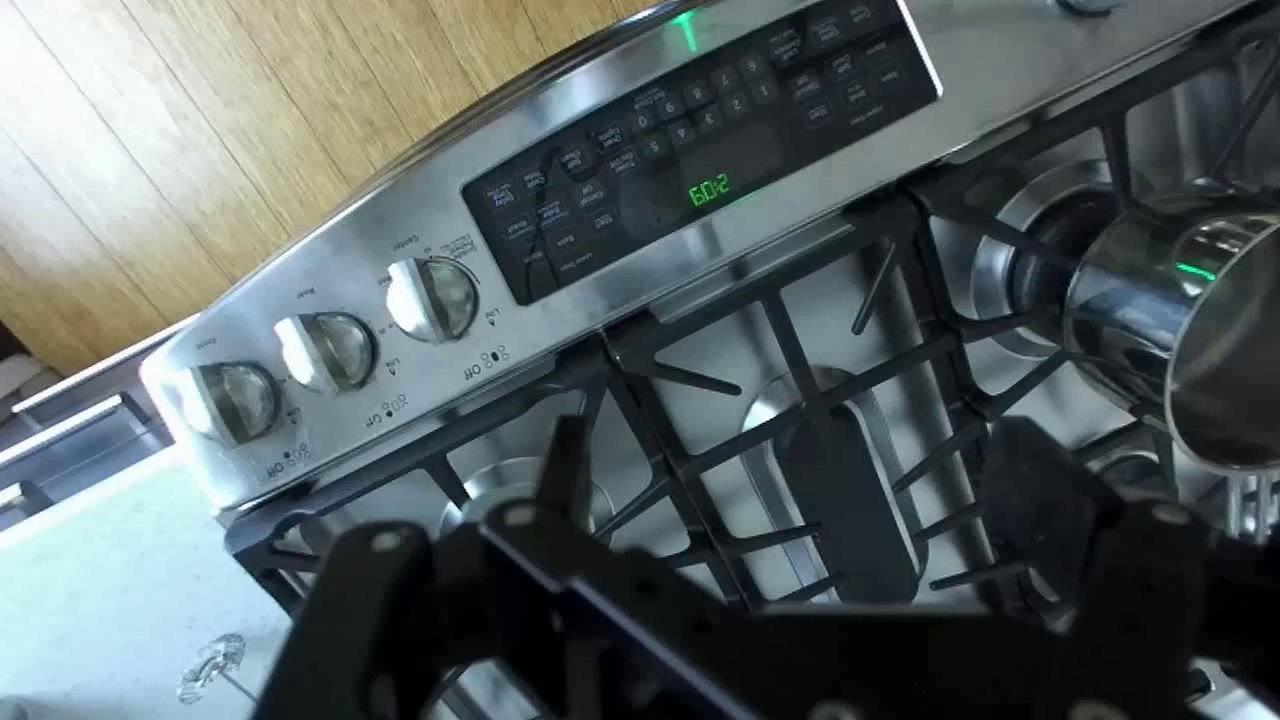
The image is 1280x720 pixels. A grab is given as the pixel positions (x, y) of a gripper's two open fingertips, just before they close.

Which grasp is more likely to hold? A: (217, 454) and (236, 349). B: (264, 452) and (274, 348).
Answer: A

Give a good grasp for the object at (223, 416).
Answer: [[215, 454], [224, 346]]

